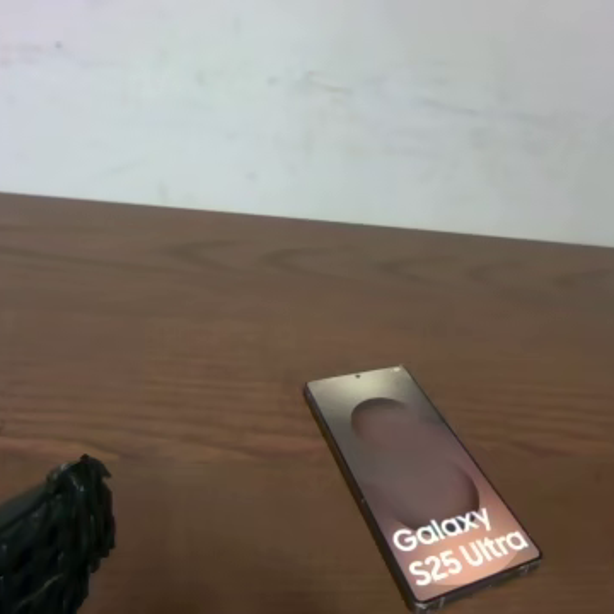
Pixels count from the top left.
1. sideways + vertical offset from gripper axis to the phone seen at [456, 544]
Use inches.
1.8 to the right, then 6.2 down
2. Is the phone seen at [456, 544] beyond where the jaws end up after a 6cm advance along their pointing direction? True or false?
True
